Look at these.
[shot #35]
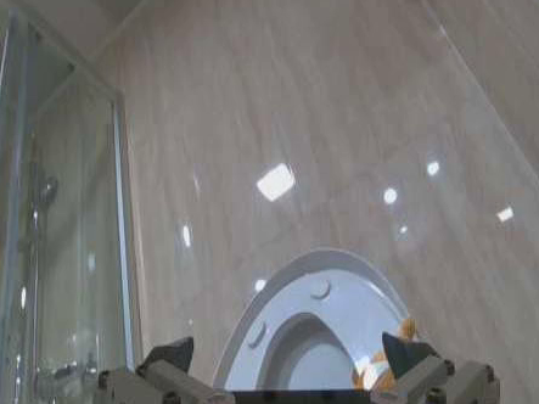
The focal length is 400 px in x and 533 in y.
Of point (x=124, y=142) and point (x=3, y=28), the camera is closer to point (x=3, y=28).
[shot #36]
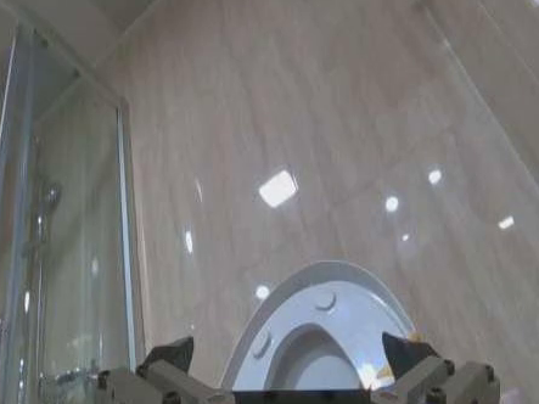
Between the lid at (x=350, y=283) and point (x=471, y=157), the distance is 0.432 m.
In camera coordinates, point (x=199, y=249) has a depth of 1.228 m.
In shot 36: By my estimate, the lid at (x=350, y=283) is 0.639 m from the camera.
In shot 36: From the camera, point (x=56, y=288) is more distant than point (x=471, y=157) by 0.219 m.
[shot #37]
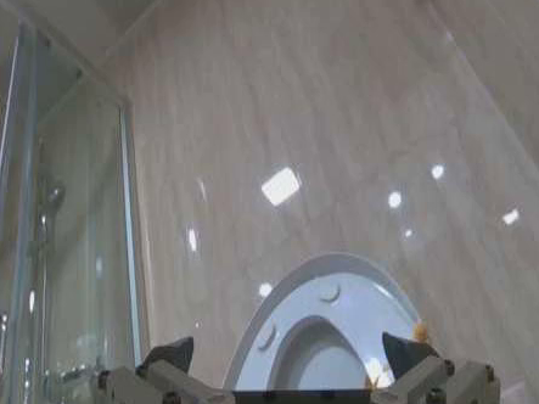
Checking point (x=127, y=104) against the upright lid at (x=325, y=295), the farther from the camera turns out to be point (x=127, y=104).
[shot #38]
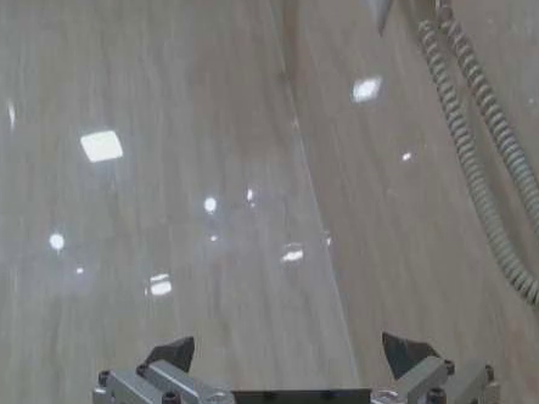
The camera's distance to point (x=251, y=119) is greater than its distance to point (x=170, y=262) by 0.134 m.
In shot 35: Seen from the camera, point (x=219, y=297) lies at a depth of 1.095 m.
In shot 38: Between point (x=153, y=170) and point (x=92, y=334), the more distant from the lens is point (x=153, y=170).
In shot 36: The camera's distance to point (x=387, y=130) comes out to 1.022 m.
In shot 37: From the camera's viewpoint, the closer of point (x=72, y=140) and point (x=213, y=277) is point (x=213, y=277).
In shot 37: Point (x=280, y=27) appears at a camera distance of 1.374 m.
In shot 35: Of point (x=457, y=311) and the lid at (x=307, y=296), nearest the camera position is the lid at (x=307, y=296).
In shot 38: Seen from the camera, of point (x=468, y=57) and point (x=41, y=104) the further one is point (x=41, y=104).
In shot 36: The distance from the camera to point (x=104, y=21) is 1.838 m.
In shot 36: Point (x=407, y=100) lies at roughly 1.023 m from the camera.
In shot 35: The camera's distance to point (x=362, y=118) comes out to 1.050 m.
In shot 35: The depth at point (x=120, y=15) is 1.848 m.
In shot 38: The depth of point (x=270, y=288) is 0.802 m.
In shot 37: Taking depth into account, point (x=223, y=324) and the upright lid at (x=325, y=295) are 0.506 m apart.
